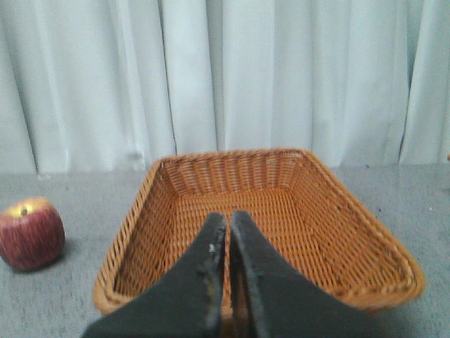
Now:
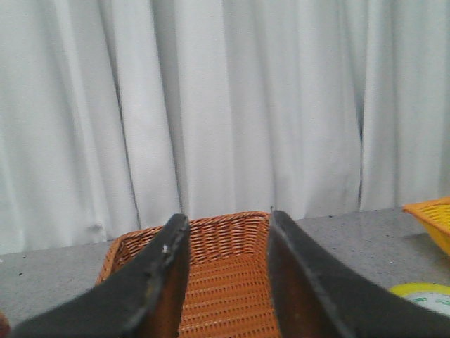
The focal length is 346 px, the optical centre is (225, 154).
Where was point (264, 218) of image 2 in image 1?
[301, 155]
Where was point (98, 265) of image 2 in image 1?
[138, 187]
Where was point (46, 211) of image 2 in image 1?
[90, 135]
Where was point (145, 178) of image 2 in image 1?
[185, 111]
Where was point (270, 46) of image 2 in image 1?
out of view
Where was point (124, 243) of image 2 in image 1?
[163, 165]
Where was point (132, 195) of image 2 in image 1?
[171, 127]
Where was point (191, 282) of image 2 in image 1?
[226, 205]
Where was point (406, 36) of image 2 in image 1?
out of view
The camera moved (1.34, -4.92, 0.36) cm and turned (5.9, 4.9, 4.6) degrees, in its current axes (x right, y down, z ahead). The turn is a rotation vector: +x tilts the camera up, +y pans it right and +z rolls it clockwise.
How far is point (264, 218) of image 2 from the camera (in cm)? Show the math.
Same point in image 1: (301, 155)
Lens distortion: small
Corrected for the turn = (301, 155) rotated by (-5.9, -4.9, -4.6) degrees = (272, 186)
Parallax in y = 186 - 218 = -32 px
Pixels from centre = 186 - 154 = 32 px
Depth = (focal length * move down - pixels from centre * move ahead) / parallax = (346 * (-4.92) - 32 * 0.36) / (-32) = (-1702.32 - 11.52) / (-32) = -1713.84 / (-32) = 53.6 cm
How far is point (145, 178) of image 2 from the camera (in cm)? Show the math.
Same point in image 1: (185, 111)
Lens distortion: small
Corrected for the turn = (185, 111) rotated by (-5.9, -4.9, -4.6) degrees = (153, 151)
Parallax in y = 151 - 178 = -27 px
Pixels from centre = 151 - 154 = -3 px
Depth = (focal length * move down - pixels from centre * move ahead) / parallax = (346 * (-4.92) - (-3) * 0.36) / (-27) = (-1702.32 - (-1.08)) / (-27) = -1701.24 / (-27) = 63.0 cm
